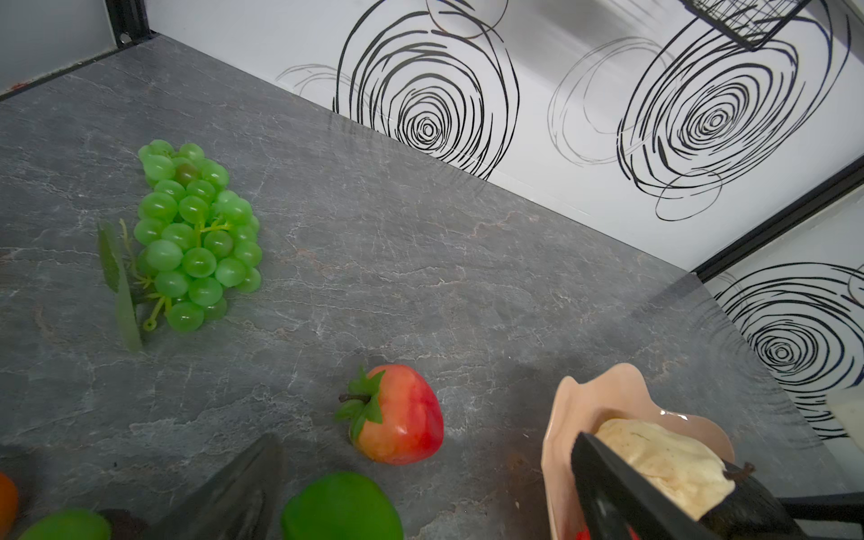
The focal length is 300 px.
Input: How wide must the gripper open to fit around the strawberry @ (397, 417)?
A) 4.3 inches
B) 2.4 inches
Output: B)
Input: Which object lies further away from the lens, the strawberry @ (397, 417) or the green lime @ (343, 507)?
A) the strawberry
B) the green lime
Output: A)
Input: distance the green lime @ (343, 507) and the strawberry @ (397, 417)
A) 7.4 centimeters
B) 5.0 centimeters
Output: B)
